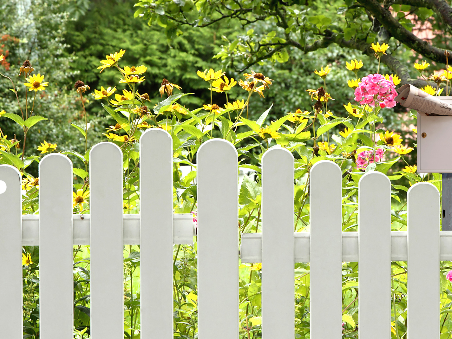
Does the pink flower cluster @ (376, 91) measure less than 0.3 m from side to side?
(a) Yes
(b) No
a
